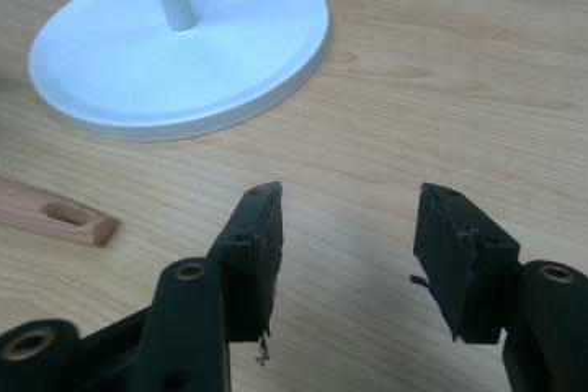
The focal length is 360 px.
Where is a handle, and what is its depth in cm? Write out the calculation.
Position in the image: (5, 201)
Edges: (32, 231), (45, 191)
Size in the image = √((45 − 32)² + (231 − 191)²) = 42 px
Real size ≈ 2.0 cm
Distance = focal length × real size / size in the image = 360 × 2.0 / 42 = 17.1 cm
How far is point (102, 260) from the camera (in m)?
0.166
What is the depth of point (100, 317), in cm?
15.1
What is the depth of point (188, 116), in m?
0.200
